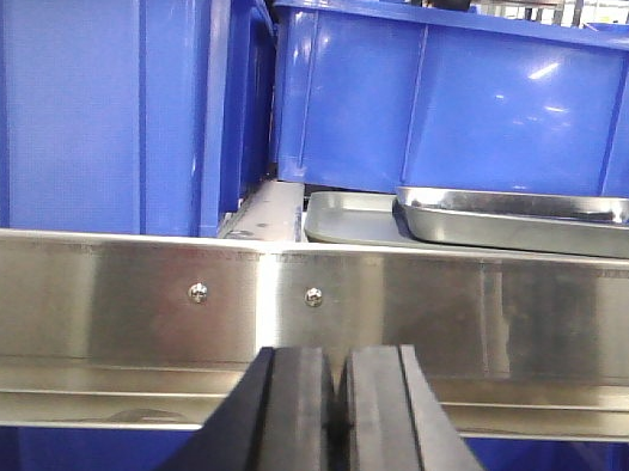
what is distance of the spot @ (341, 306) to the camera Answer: Approx. 30.1 cm
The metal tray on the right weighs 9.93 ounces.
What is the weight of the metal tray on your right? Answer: 9.93 ounces
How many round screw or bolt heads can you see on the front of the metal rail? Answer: Two
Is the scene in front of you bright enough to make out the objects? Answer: Yes, the scene is brightly lit and the objects are easy to make out.
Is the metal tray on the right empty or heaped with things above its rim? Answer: Not heaped above its rim
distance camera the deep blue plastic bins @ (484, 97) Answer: Approx. 54.3 cm
